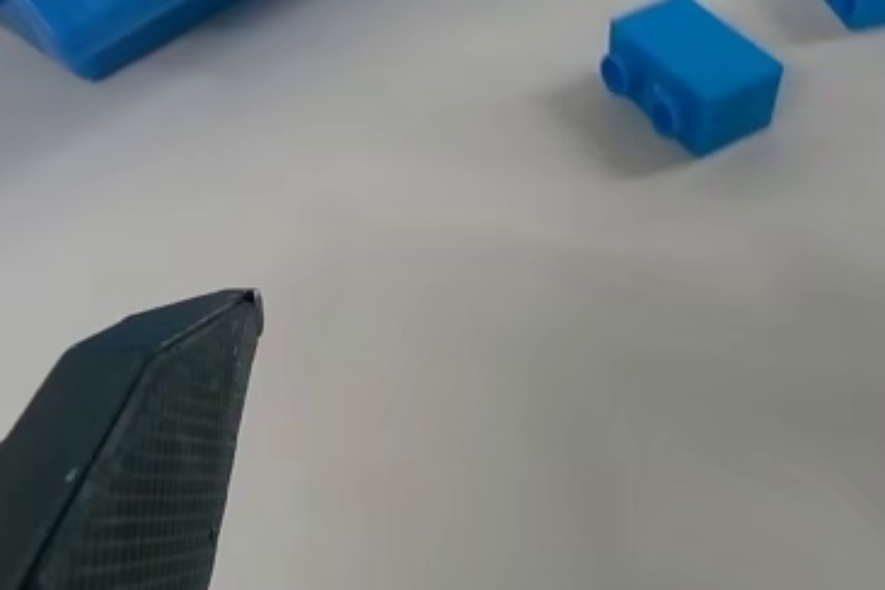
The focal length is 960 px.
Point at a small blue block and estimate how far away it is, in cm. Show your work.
Position in the image: (680, 61)
Endpoints: (614, 21), (761, 126)
Apparent size = √((761 − 614)² + (126 − 21)²) = 181 px
Actual size ≈ 3.8 cm
Depth = focal length × actual size ÷ apparent size = 960 × 3.8 ÷ 181 = 20.2 cm
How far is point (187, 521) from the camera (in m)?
0.079
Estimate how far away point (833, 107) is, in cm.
20.6
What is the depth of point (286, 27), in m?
0.231
